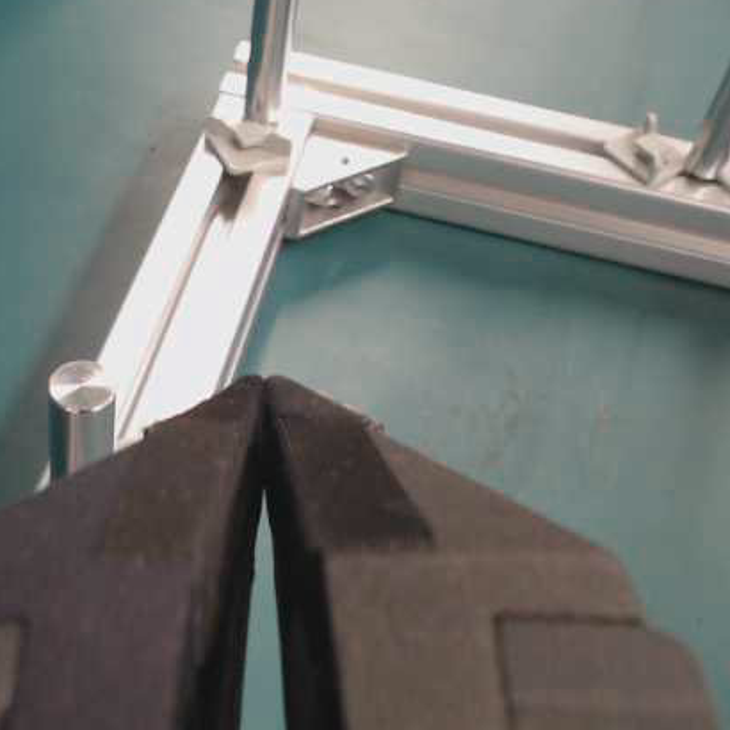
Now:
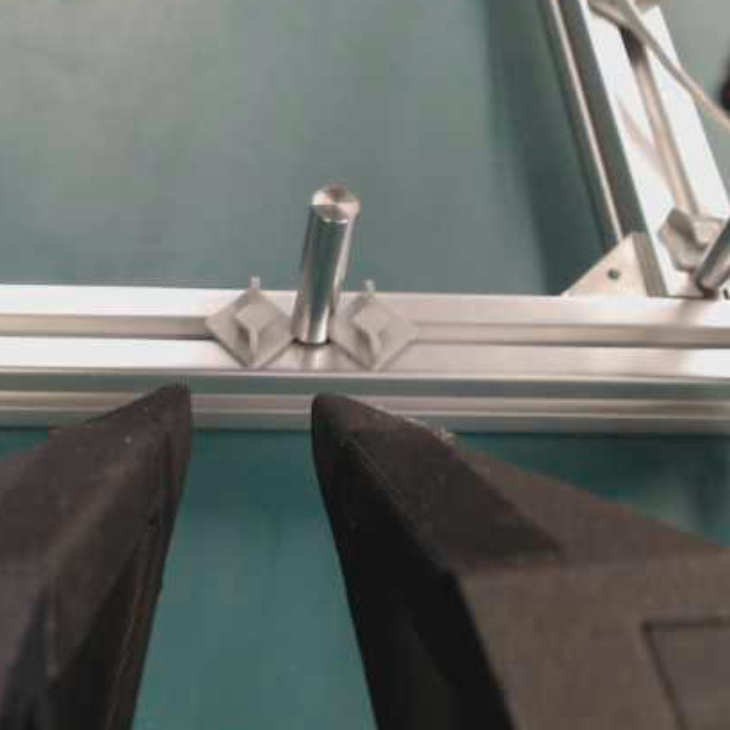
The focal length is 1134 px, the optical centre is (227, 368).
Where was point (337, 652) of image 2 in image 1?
out of view
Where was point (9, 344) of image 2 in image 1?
out of view
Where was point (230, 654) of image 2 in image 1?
out of view
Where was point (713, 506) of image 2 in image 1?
out of view
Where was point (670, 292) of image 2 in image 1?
out of view
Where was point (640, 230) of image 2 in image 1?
out of view
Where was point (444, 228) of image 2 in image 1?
out of view
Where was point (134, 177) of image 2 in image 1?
out of view
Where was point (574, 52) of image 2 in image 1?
out of view
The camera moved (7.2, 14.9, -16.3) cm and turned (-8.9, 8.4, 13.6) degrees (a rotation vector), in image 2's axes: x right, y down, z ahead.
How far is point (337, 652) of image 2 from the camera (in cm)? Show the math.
Match in image 1: out of view, so can't triangulate
Depth by eye ≈ 29.6 cm
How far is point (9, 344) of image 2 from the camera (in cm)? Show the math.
Match in image 1: out of view, so can't triangulate
Depth by eye ≈ 31.6 cm
